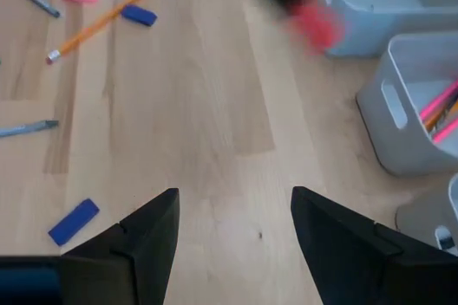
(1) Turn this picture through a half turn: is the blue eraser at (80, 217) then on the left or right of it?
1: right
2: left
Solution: 1
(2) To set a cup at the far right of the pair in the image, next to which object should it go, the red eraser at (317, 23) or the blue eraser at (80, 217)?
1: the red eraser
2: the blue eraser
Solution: 1
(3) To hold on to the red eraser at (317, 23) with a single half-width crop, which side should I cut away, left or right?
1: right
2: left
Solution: 2
